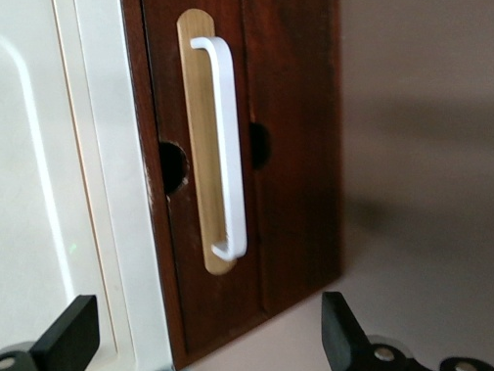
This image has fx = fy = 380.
> how far left or right do the fingers have to go to be in line with the handle at (x=220, y=148)
In m, please.
0.002 m right.
> How far forward along the gripper's pointing direction does the handle at (x=220, y=148) sit relative to the gripper's fingertips, in m?
0.113 m.
> How much should the hand move up or down, in its own frame, to line up with the handle at (x=220, y=148), in m?
0.042 m up.
